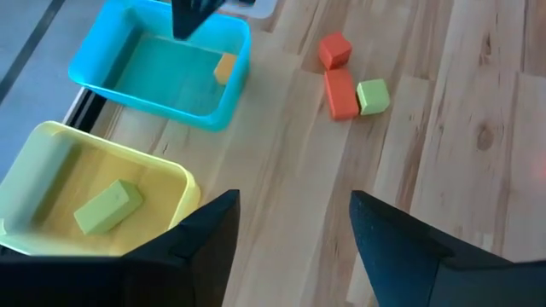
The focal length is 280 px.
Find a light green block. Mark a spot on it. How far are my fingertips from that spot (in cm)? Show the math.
Where the fingertips would meet: at (300, 204), depth ≈ 11.0 cm
Light green block: at (107, 205), depth ≈ 29.8 cm
Forward = object depth − fingertip depth = 29.8 − 11.0 = 18.8 cm
Right of the fingertips ≈ -19.1 cm
Down from the fingertips ≈ 3.5 cm
Distance = √(forward² + right² + down²) = √(18.8² + (-19.1)² + 3.5²) = 27.0 cm
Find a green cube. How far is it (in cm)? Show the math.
Location: (374, 96)
Opposite edges: (370, 80), (376, 113)
Span in the image = √((376 − 370)² + (113 − 80)²) = 34 px
Actual span ≈ 3.8 cm
Distance from the camera = focal length × actual span ÷ span in the image = 280 × 3.8 ÷ 34 = 31.3 cm
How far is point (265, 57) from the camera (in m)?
0.371
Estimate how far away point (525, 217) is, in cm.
28.9
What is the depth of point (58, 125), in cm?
29.7
